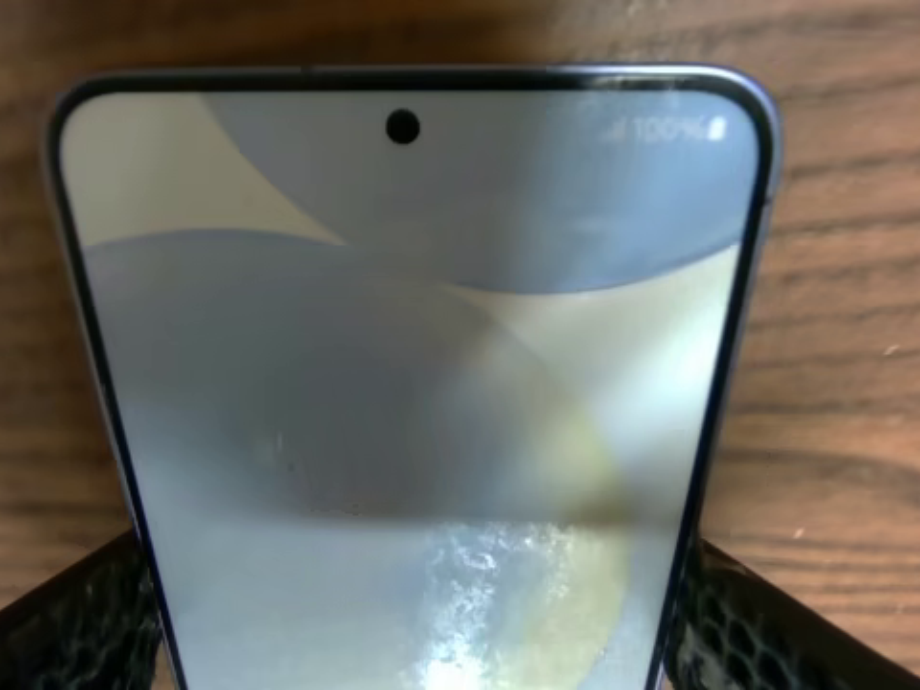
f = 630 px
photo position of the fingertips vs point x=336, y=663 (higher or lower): higher
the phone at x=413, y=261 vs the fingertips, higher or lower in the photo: higher
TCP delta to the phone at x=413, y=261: 0.0 centimetres to the left, then 5.1 centimetres up, then 0.8 centimetres back
